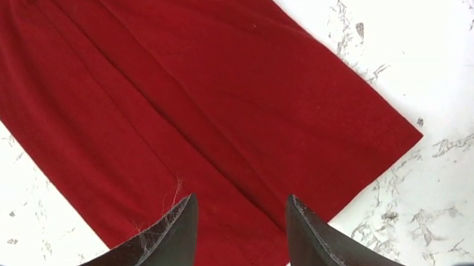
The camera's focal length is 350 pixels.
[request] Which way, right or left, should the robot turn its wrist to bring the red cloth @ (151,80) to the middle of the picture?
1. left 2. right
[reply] 1
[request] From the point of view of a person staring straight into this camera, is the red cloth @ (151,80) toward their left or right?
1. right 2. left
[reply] 1
